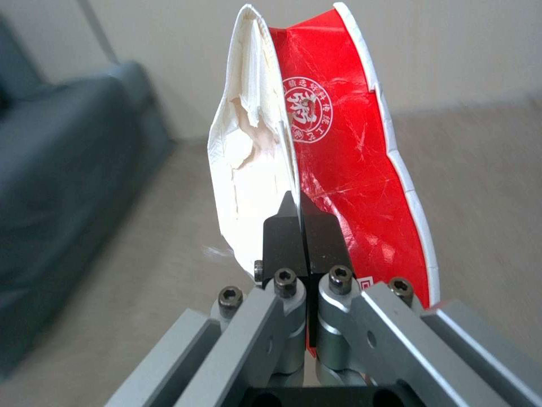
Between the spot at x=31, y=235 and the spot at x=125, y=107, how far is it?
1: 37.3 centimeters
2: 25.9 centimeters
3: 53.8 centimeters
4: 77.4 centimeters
1
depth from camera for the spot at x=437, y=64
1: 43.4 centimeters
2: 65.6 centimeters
2
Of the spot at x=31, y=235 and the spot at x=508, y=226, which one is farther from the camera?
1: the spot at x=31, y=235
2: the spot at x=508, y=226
1
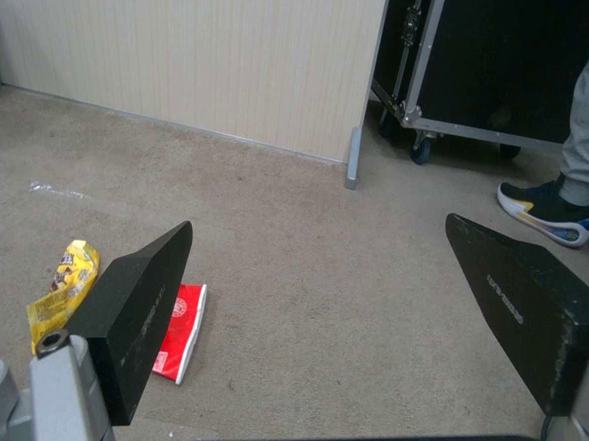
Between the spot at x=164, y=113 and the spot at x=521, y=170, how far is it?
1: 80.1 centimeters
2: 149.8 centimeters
2
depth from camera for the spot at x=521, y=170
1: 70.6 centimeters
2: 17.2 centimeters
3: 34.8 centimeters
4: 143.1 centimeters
4
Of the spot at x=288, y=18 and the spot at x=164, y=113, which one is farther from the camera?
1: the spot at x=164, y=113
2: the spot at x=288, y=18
1
